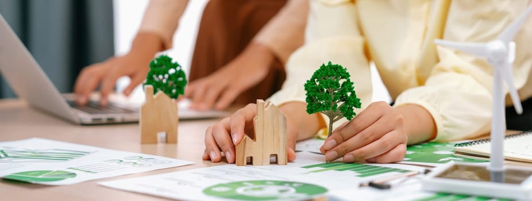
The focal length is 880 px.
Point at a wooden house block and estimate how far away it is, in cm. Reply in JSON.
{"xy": [264, 137], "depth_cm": 91.1}
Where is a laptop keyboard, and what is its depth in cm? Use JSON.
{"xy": [100, 108], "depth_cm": 151.1}
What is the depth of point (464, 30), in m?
1.18
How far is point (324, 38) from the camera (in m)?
1.31
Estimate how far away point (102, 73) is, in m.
1.67
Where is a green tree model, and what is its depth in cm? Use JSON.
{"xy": [331, 93], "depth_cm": 90.0}
